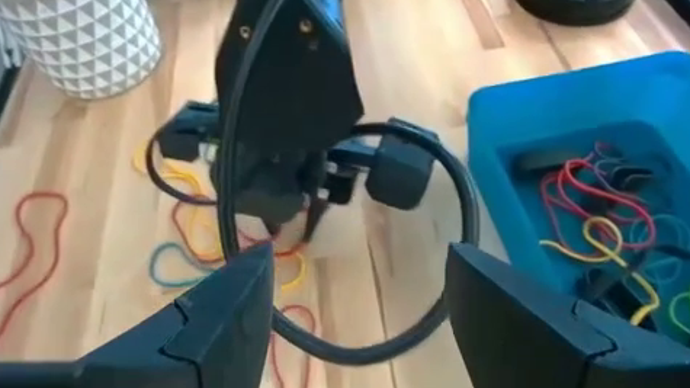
Please report the left/right offset of the blue bin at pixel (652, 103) from the gripper. Use inches. It comes to 10.5 in right.
Please report the left/right offset of the white pot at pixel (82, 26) from the gripper. Use inches. It comes to 9.2 in left.
How far is the white pot from the tool's pointing line, up or down, in the wrist camera image, in inches? You need 1.6 in up.
Along the approach direction, how far is the blue bin past the fingertips, in inches? Something like 11.9 in.
